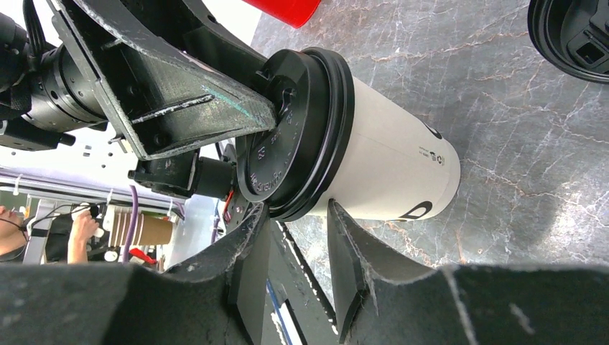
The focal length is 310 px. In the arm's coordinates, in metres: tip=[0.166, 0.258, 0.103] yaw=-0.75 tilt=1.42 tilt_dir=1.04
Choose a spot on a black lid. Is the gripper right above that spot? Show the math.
Black lid: pixel (567, 23)
Going straight down, the gripper lands at: (428, 234)
Gap right in the image ≈ 0.103 m
Gap up in the image ≈ 0.085 m
Image right, in the arm's axes = (cos(yaw), sin(yaw)) = (cos(-0.75), sin(-0.75)) = (0.732, -0.682)
Image up, in the arm's axes = (-sin(yaw), cos(yaw)) = (0.682, 0.732)
Move = gap right * image right + gap up * image up = 0.103 * (0.732, -0.682) + 0.085 * (0.682, 0.732) = (0.133, -0.008) m
Target = tip + move = (0.166, 0.258) + (0.133, -0.008) = (0.299, 0.250) m
Distance to move = sqrt(0.133^2 + (-0.008)^2) = 0.133 m
Lined up (within 0.02 m)? 0.133 >= 0.02, so no
